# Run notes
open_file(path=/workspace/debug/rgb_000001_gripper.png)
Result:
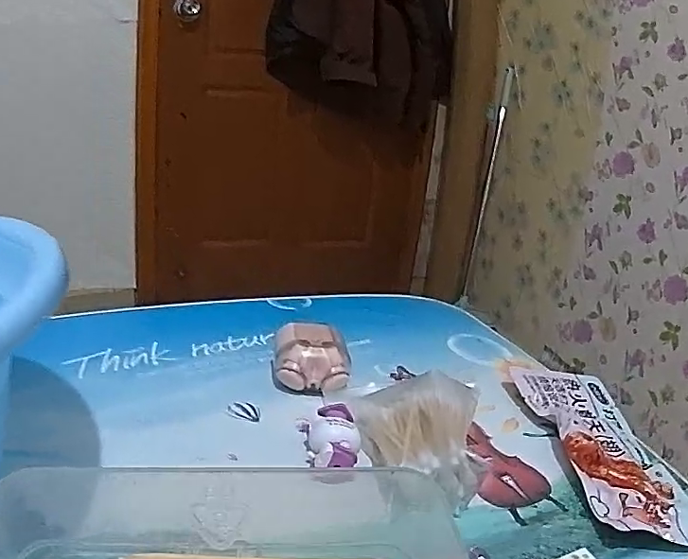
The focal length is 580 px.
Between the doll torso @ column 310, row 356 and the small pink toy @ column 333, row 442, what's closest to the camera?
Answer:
The small pink toy
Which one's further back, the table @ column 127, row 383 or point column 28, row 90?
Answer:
Point column 28, row 90
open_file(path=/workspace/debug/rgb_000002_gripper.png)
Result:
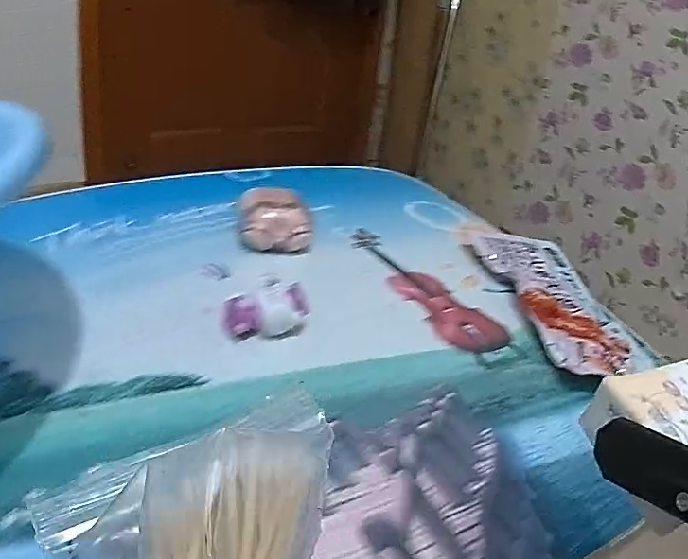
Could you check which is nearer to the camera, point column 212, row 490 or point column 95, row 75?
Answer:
Point column 212, row 490
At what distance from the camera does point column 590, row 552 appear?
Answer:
0.6 feet
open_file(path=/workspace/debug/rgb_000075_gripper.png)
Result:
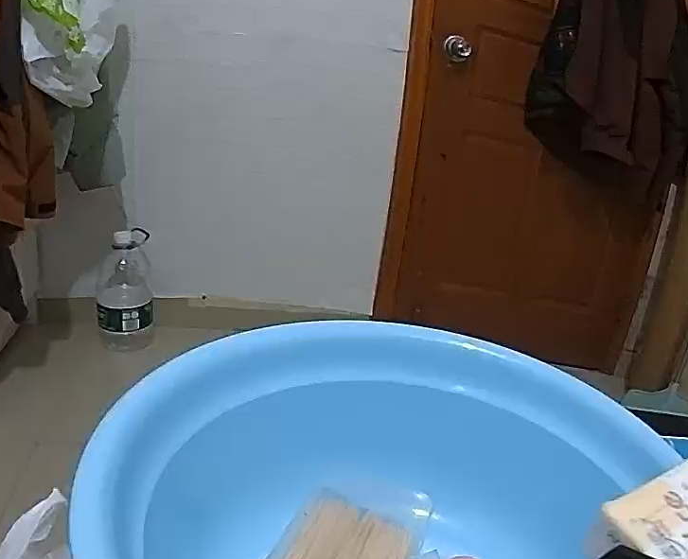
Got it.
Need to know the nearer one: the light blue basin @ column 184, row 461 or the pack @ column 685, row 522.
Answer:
The pack
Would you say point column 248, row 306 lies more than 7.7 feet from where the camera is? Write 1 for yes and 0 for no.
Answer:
0
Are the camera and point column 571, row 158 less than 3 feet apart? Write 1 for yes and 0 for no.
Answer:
0
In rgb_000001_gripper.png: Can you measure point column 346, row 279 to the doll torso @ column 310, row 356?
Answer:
5.2 feet
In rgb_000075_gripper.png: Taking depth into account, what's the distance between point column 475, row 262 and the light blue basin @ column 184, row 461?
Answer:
5.1 feet
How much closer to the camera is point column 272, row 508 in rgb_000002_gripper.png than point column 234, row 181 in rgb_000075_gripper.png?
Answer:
4.8 feet
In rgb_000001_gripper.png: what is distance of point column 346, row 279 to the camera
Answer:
6.2 feet
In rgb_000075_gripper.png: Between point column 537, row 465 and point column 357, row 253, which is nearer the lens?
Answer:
Point column 537, row 465
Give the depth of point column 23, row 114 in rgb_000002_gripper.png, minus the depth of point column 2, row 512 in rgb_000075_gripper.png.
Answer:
-2.3 feet
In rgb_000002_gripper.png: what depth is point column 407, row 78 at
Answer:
5.6 feet
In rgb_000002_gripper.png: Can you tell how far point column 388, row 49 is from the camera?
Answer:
5.8 feet
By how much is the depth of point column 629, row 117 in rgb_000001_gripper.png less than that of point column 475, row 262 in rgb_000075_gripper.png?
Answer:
1.5 feet
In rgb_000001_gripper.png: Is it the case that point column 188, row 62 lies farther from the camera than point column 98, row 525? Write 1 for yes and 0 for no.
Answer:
1
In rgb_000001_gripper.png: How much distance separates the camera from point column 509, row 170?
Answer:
5.4 feet
